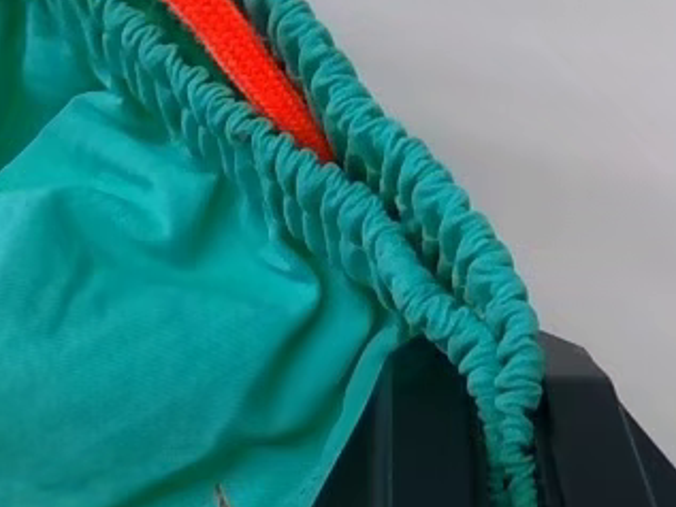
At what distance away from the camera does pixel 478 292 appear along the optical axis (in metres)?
0.076

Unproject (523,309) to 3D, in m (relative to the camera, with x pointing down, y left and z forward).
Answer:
(0.005, -0.016, 0.073)

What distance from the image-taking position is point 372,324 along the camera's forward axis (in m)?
0.096

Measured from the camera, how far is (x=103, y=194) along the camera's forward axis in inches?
4.32

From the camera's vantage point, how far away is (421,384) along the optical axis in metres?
0.071

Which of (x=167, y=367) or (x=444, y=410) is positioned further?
(x=167, y=367)

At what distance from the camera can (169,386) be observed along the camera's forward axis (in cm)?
10.4

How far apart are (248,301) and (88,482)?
0.097 feet

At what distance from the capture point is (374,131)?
0.085 m

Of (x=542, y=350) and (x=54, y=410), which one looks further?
(x=54, y=410)

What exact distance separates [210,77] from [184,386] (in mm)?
37

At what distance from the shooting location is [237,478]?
104 millimetres

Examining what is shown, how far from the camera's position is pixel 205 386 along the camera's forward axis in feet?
0.338

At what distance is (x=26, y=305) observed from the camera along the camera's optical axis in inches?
4.16

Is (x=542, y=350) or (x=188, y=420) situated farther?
(x=188, y=420)

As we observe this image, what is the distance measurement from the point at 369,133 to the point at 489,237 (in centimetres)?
1.6

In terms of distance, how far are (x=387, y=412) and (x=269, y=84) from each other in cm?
3.9

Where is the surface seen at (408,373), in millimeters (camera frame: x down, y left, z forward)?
(10, -6, 72)

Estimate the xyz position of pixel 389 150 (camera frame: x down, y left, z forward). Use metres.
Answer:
(-0.010, -0.005, 0.084)

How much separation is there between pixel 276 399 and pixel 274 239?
0.019 meters
